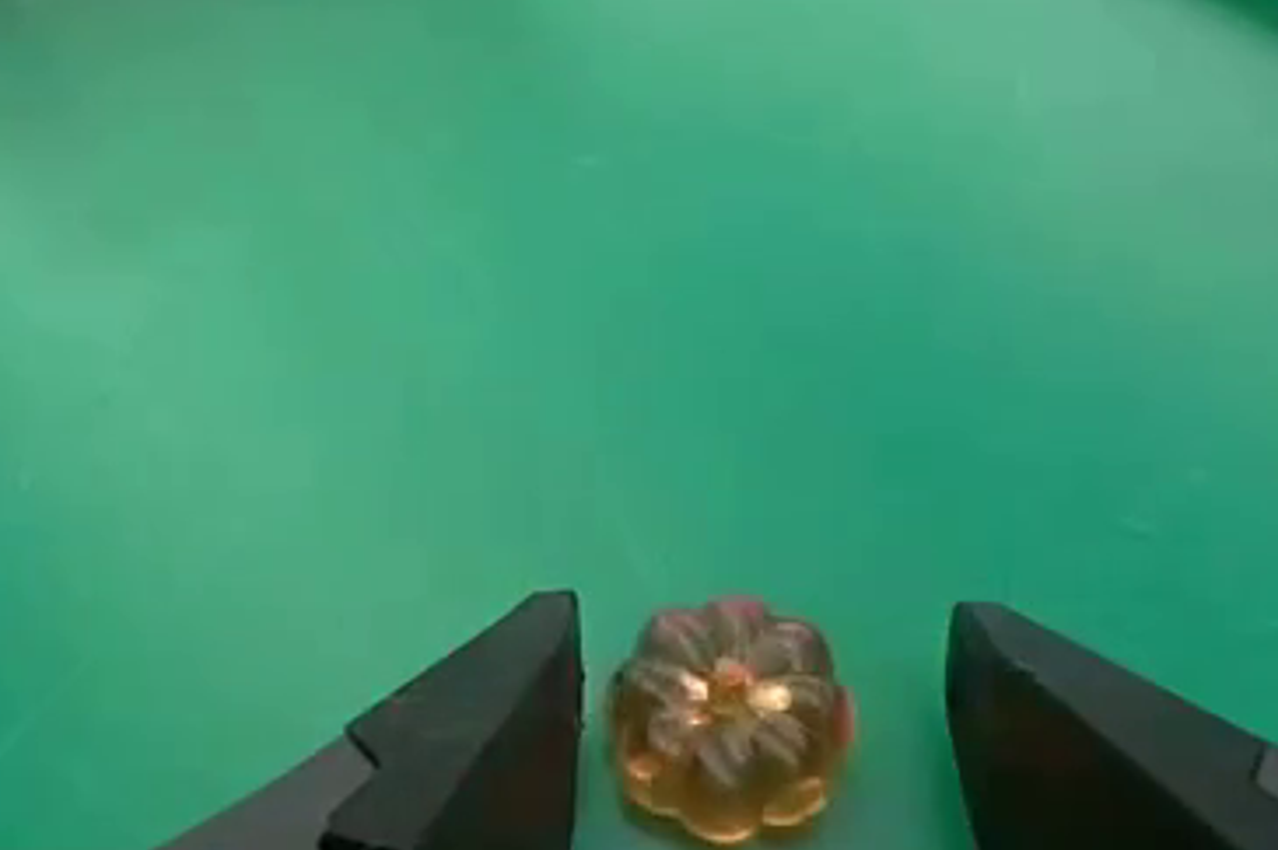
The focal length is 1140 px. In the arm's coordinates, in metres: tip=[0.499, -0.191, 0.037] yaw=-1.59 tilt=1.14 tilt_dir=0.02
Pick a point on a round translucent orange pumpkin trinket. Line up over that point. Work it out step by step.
Round translucent orange pumpkin trinket: at (726, 718)
Spot straight below the gripper: (773, 650)
Gap right in the picture ≈ -0.005 m
Gap up in the picture ≈ -0.007 m
Picture right, in the arm's axes = (cos(yaw), sin(yaw)) = (cos(-1.59), sin(-1.59)) = (-0.019, -1.000)
Picture up, in the arm's axes = (-sin(yaw), cos(yaw)) = (1.000, -0.019)
Move = gap right × picture right + gap up × picture up = -0.005 × (-0.019, -1.000) + (-0.007) × (1.000, -0.019) = (-0.007, 0.005) m
Target = tip + move = (0.499, -0.191) + (-0.007, 0.005) = (0.492, -0.186) m
Length of the move = √((-0.007)² + 0.005²) = 0.009 m
Lined up to begin with (within 0.02 m)? 0.009 < 0.02, so yes
